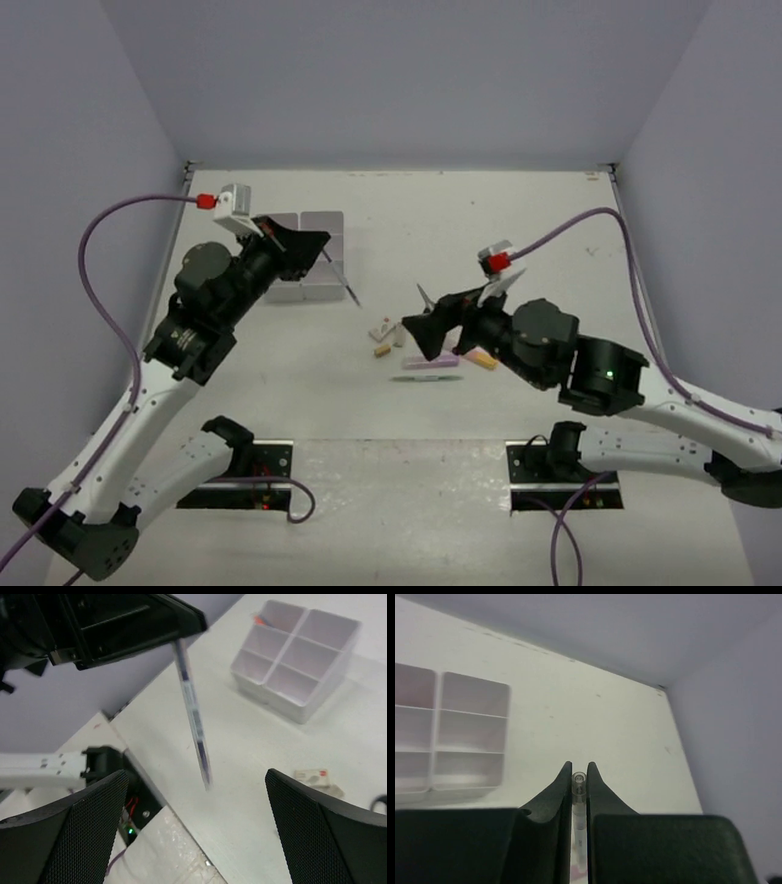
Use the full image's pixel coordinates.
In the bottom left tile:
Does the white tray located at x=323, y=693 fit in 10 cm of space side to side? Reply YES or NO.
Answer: NO
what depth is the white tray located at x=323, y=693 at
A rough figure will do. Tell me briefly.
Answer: Somewhere near 44 cm.
